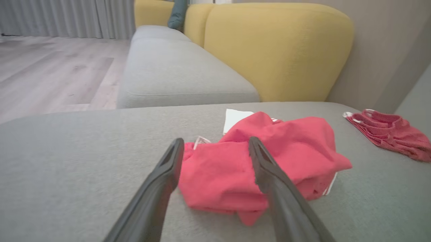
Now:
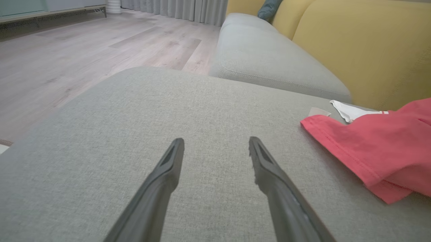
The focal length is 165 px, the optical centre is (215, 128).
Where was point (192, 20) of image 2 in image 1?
[100, 37]
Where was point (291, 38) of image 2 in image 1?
[202, 45]
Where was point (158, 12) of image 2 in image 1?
[56, 34]
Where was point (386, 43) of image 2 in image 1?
[271, 42]
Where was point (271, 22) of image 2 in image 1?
[182, 31]
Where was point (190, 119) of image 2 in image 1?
[64, 186]
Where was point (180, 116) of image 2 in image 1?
[50, 185]
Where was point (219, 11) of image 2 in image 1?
[129, 24]
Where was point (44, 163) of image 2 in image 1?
out of view
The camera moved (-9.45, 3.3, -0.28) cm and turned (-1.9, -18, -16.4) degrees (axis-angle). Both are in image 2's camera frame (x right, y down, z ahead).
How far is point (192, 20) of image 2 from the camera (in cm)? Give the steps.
Same point in image 1: (100, 37)
Lens distortion: small
Corrected for the turn = (100, 37) rotated by (1.9, 18, 16.4) degrees = (189, 23)
Shift in x = 189 − 192 = -3 px, too small to triangulate
Depth ≈ 329.0 cm
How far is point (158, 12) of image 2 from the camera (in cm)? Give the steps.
Same point in image 1: (56, 34)
Lens distortion: too large to triangulate
Depth ≈ 323.0 cm
